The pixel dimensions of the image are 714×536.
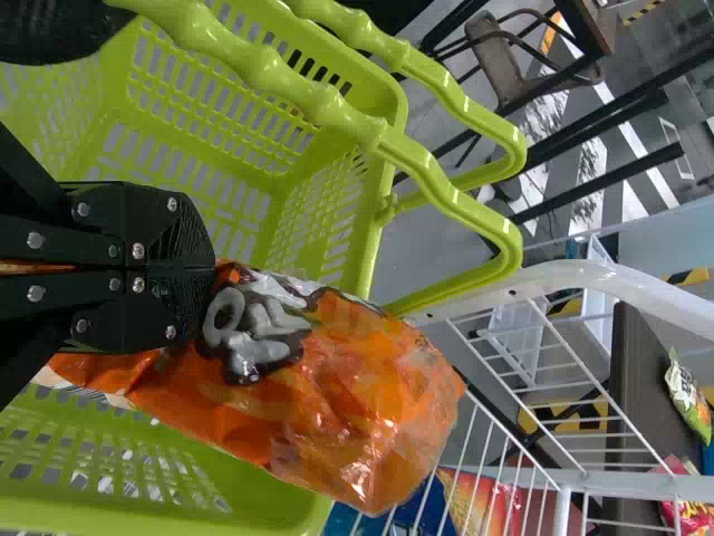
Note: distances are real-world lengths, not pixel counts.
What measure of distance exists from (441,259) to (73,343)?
1.970m

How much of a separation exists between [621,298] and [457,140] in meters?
1.399

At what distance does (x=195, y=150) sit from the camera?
43.0 cm

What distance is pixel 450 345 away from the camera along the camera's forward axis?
6.233ft

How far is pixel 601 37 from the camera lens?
45.90 inches

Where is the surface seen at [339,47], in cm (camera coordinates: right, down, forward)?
(-1.7, -17.1, 34.2)

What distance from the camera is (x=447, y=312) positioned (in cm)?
34.3

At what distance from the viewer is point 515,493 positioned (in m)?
0.407

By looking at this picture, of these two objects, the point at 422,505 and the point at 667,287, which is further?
the point at 422,505

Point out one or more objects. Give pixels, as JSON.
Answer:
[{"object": "orange bag", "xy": [336, 380]}]

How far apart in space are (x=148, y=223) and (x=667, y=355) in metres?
1.529

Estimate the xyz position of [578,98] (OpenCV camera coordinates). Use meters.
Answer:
(2.065, -1.594, 4.164)

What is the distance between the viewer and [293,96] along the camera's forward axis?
0.365ft

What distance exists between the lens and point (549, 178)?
3060 mm

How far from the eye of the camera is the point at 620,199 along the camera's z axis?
391.6 cm

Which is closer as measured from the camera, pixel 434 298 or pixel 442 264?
pixel 434 298

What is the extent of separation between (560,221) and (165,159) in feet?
9.818

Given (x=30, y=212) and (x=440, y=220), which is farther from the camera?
(x=440, y=220)
